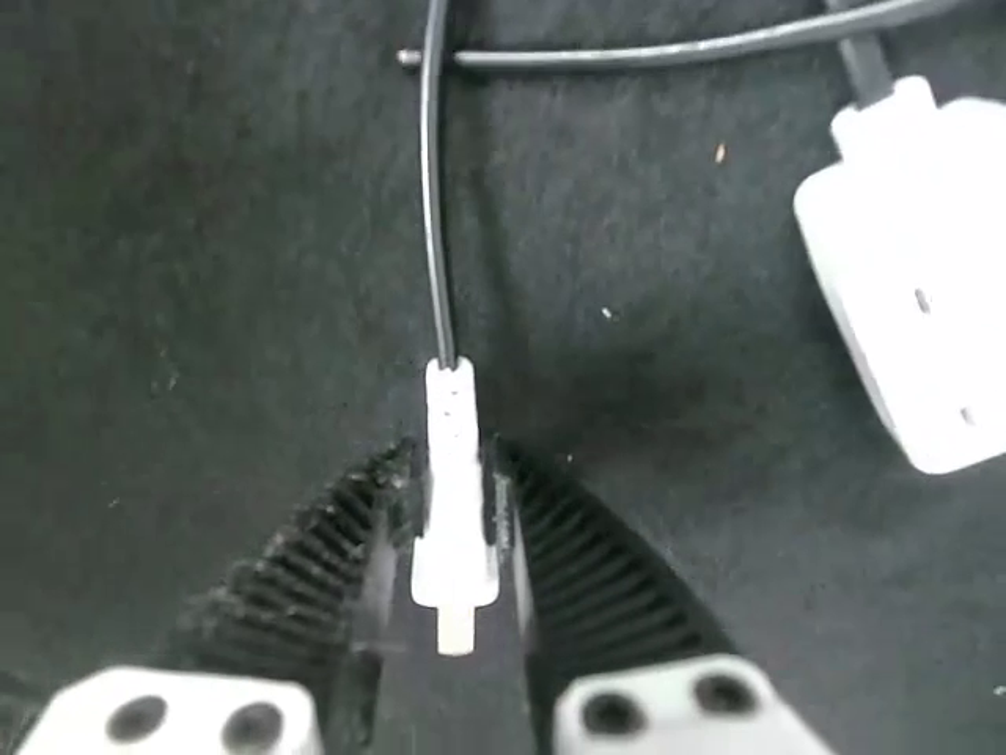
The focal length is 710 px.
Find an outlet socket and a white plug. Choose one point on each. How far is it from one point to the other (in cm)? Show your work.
Outlet socket: pixel (904, 315), depth ≈ 11.5 cm
White plug: pixel (453, 527), depth ≈ 12.8 cm
Offset across the image ≈ 8.2 cm
Depth offset = 12.8 − 11.5 = 1.3 cm
Distance = √(offset across the image² + depth offset²) = √(8.2² + 1.3²) = 8.3 cm
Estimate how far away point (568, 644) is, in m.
0.087
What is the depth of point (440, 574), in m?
0.127
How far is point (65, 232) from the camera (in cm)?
12.7
